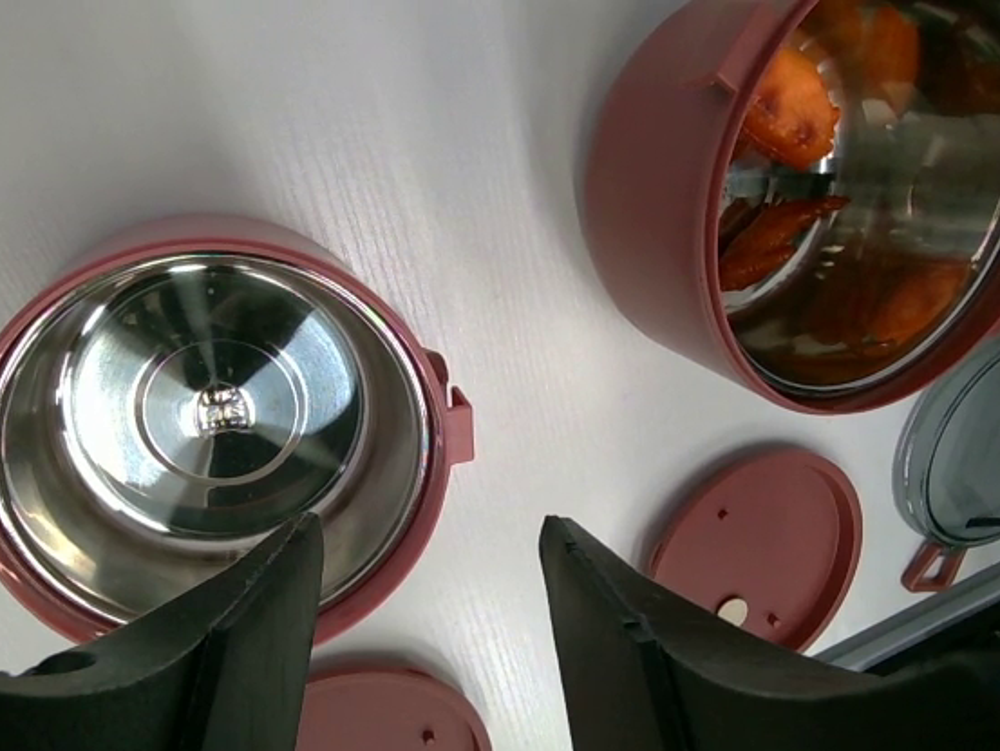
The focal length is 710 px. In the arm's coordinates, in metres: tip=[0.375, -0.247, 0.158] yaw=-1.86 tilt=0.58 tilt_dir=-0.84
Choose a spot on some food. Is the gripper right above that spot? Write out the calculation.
Food: at (762, 248)
Spot straight below the gripper: (324, 363)
Gap right in the image ≈ 0.182 m
Gap up in the image ≈ 0.041 m
Image right, in the arm's axes = (cos(yaw), sin(yaw)) = (cos(-1.86), sin(-1.86)) = (-0.285, -0.958)
Image up, in the arm's axes = (-sin(yaw), cos(yaw)) = (0.958, -0.285)
Move = gap right × image right + gap up × image up = 0.182 × (-0.285, -0.958) + 0.041 × (0.958, -0.285) = (-0.013, -0.186) m
New position = tip + move = (0.375, -0.247) + (-0.013, -0.186) = (0.362, -0.433) m
Distance to move = √((-0.013)² + (-0.186)²) = 0.186 m
Lined up (within 0.02 m)? 0.186 ≥ 0.02, so no
